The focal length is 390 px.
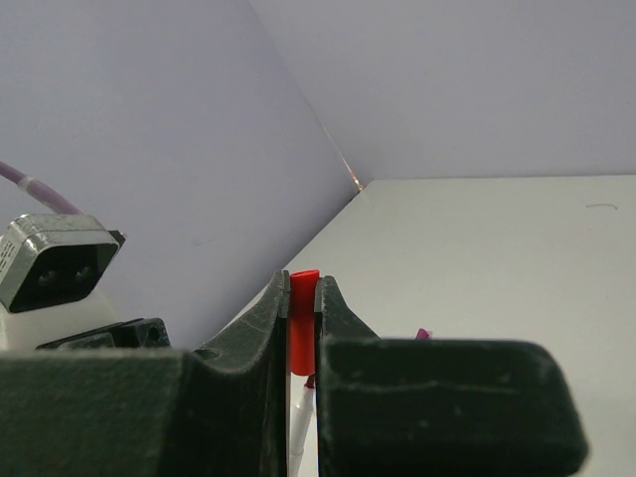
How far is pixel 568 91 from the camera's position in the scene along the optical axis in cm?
49.6

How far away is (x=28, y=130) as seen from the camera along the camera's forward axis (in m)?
0.586

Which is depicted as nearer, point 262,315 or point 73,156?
point 262,315

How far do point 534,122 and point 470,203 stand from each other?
156 millimetres

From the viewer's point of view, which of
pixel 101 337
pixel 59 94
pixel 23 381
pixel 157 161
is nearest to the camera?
pixel 23 381

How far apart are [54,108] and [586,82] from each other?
0.755 metres

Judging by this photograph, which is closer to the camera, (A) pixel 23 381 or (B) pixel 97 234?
(A) pixel 23 381

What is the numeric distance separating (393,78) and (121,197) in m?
0.512

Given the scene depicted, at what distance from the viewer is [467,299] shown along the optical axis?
0.495 m

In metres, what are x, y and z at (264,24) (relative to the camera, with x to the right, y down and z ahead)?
(-0.123, -0.428, 0.786)

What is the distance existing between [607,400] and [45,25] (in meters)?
0.846

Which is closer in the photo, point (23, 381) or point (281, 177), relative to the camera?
point (23, 381)

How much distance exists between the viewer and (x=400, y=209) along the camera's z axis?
75.4 cm

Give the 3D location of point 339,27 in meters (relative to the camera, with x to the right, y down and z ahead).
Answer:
(0.024, -0.359, 0.669)

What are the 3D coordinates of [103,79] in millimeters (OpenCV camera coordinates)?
(-366, -257, 639)

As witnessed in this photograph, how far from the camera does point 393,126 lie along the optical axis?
0.754 meters

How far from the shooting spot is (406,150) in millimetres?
774

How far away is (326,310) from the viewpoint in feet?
0.347

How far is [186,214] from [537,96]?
610 mm

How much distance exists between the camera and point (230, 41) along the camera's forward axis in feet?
2.478

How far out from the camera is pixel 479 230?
58.8cm

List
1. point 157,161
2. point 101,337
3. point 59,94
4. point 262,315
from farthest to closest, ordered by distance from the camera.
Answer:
point 157,161 → point 59,94 → point 101,337 → point 262,315

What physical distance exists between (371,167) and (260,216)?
0.902 ft
